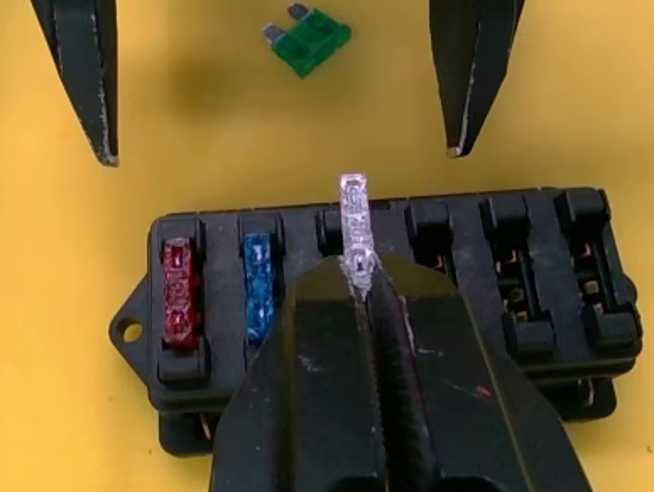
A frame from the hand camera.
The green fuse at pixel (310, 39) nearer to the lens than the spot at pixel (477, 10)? nope
